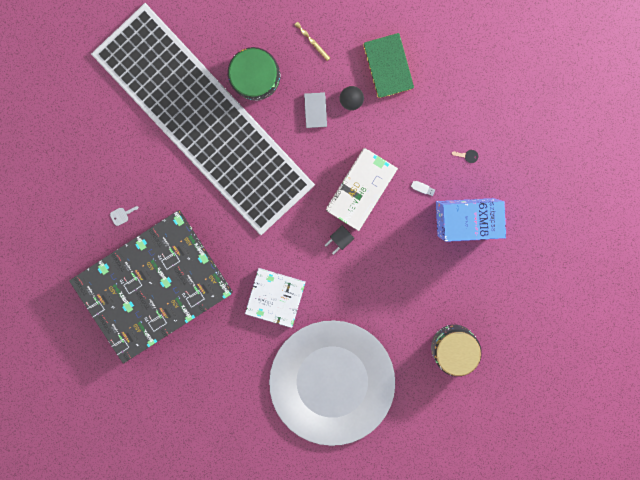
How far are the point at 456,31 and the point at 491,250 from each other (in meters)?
0.390

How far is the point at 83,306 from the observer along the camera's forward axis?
116.57 inches

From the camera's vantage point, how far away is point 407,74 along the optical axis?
2907 millimetres

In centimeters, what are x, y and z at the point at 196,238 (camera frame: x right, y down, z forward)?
(-21.5, -0.3, 292.0)

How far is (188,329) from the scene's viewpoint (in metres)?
2.963

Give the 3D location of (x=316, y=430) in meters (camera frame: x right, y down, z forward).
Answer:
(-0.006, 0.337, 2.960)

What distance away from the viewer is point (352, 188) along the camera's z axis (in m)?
2.873

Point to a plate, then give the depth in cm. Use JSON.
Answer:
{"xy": [332, 383], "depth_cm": 296.4}

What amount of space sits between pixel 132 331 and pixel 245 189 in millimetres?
316

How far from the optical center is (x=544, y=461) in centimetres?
297.6

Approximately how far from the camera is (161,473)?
297.7 cm

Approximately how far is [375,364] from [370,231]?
235 mm

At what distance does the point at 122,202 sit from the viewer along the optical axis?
295.1cm

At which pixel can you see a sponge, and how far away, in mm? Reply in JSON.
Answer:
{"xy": [388, 65], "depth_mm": 2906}

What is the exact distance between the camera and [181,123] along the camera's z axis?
9.600 ft

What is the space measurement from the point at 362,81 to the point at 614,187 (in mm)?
481
